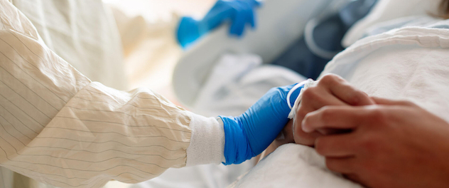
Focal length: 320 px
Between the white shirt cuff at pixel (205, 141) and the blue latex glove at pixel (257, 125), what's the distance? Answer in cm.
8.1
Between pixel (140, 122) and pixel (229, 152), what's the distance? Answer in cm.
13.4
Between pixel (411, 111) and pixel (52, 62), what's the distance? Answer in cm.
41.3
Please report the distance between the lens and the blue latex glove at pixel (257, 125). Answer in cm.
46.9
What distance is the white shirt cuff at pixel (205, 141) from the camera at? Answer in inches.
17.4
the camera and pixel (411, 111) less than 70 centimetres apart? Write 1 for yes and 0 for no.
1
